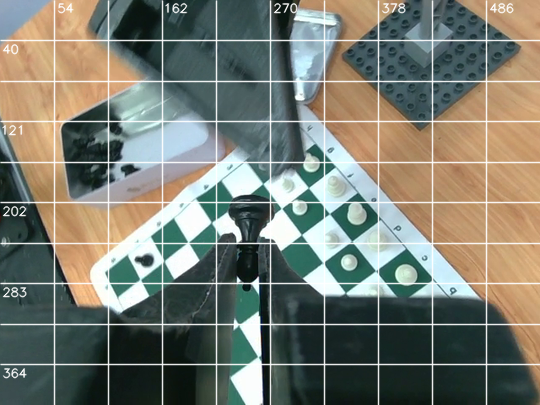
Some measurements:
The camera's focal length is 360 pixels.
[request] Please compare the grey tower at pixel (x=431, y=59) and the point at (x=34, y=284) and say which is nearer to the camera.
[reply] the grey tower at pixel (x=431, y=59)
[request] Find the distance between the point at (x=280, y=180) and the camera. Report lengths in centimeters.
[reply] 40.8 centimetres
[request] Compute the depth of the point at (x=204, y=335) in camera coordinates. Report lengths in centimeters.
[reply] 7.2 centimetres
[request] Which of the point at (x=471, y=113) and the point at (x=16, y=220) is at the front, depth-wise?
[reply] the point at (x=471, y=113)
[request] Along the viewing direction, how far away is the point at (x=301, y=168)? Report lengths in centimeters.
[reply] 40.6 centimetres
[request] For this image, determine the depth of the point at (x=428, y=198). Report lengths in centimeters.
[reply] 36.5 centimetres
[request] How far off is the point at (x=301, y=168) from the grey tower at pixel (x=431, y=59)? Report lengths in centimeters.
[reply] 17.7 centimetres
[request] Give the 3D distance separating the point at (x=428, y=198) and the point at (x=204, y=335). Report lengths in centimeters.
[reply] 34.0 centimetres
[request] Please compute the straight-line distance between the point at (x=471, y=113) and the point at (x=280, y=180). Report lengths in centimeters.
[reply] 20.9 centimetres
